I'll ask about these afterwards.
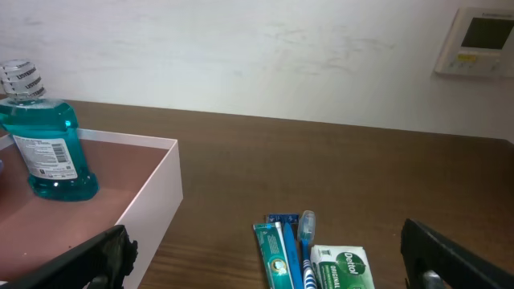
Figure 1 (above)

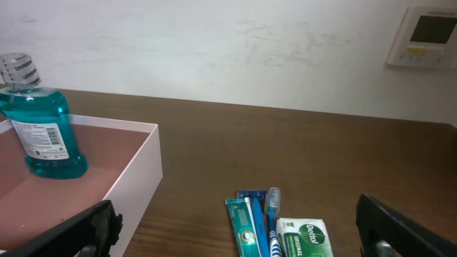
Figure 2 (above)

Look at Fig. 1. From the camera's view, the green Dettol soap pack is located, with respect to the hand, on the right.
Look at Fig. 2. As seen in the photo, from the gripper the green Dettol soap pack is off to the right.
